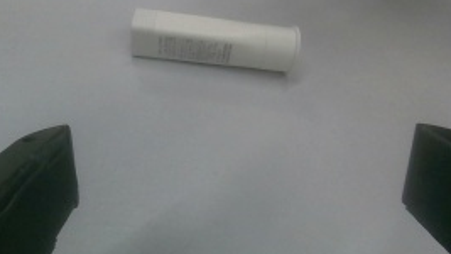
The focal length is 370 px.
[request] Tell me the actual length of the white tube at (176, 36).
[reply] about 8.7 centimeters
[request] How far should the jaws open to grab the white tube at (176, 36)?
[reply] about 2.3 centimeters
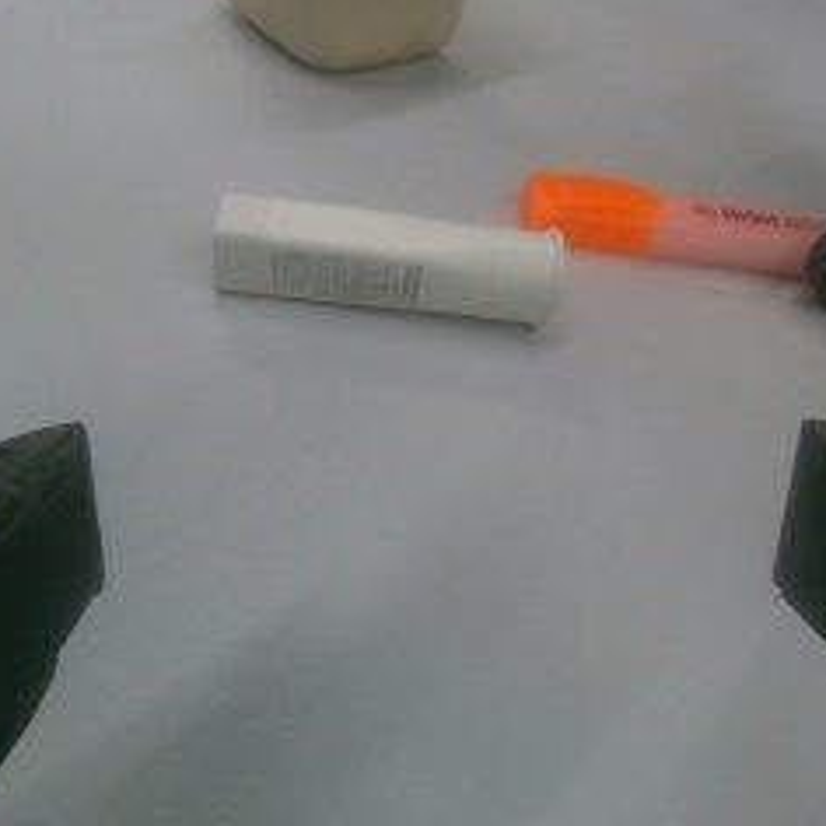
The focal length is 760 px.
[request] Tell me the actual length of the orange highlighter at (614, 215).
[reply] about 9.5 centimeters
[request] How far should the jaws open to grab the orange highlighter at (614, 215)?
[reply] about 1.9 centimeters
